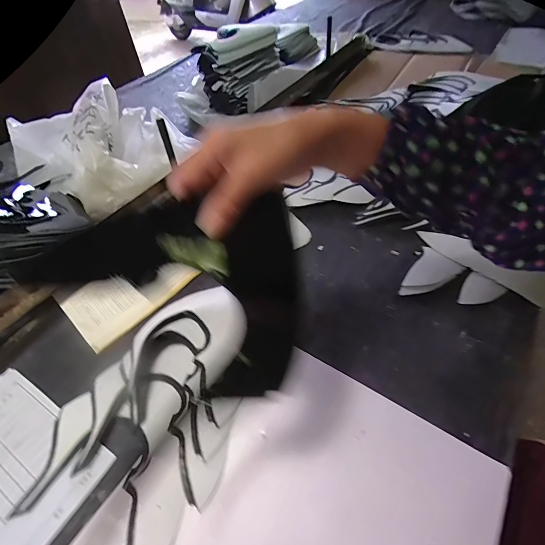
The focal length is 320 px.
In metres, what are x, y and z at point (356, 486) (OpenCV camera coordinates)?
(0.083, 0.209, 0.314)

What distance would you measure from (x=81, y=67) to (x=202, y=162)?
224.2 centimetres

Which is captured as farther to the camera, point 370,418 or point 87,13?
point 87,13

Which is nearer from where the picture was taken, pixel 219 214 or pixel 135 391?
pixel 219 214

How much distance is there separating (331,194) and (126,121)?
0.45m

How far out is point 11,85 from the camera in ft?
5.51

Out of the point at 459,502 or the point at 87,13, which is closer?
the point at 459,502

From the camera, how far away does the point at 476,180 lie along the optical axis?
0.27m

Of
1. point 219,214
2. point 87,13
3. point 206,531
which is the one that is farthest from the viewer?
point 87,13

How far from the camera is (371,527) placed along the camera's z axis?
0.29 m

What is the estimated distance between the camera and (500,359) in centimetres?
38.3

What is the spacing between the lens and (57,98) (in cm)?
186.7

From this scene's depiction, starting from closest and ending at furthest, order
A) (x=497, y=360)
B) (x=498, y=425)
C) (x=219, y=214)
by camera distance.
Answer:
(x=219, y=214)
(x=498, y=425)
(x=497, y=360)

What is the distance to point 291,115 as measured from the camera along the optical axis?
23.6 centimetres

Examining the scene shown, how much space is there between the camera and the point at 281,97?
0.83m

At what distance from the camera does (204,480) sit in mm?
324

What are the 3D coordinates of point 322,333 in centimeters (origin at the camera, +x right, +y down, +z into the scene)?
(6.5, 7.8, 41.1)

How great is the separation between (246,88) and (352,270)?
1.983 feet

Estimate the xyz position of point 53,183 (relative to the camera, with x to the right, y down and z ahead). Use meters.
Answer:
(-0.456, -0.186, 0.667)

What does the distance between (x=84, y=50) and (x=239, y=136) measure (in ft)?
7.34

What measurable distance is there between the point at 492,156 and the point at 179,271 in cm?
27.1

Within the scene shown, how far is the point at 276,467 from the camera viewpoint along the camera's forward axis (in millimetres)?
323

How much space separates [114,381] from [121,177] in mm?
356
